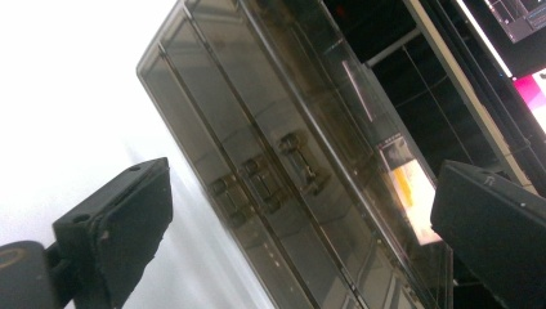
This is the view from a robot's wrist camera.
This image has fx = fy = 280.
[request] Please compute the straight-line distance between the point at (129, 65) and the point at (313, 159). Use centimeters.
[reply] 15 centimetres
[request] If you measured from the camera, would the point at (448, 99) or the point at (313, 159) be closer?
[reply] the point at (313, 159)
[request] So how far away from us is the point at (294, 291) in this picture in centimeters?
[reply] 19 centimetres
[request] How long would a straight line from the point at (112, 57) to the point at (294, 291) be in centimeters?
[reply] 21 centimetres
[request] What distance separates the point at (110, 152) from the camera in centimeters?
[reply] 17 centimetres
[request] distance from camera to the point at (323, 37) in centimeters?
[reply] 25 centimetres
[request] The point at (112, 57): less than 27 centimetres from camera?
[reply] yes
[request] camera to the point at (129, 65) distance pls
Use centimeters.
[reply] 20 centimetres
